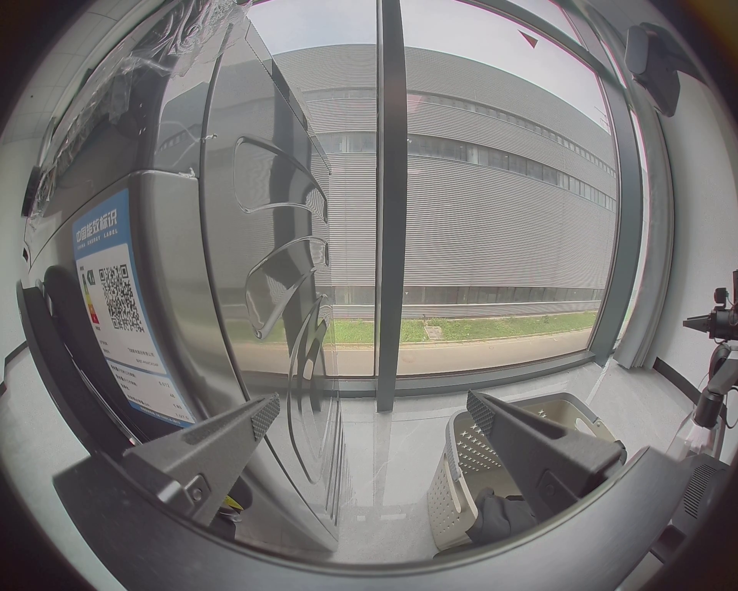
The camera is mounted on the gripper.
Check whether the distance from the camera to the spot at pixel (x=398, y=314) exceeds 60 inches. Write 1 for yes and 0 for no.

0

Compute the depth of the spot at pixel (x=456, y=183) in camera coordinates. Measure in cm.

61.8 centimetres

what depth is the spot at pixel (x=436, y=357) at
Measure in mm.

857 millimetres

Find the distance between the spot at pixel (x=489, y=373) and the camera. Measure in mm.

838 millimetres

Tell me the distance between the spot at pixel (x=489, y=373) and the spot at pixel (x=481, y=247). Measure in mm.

598 millimetres

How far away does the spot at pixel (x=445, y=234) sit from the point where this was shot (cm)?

68.3 centimetres

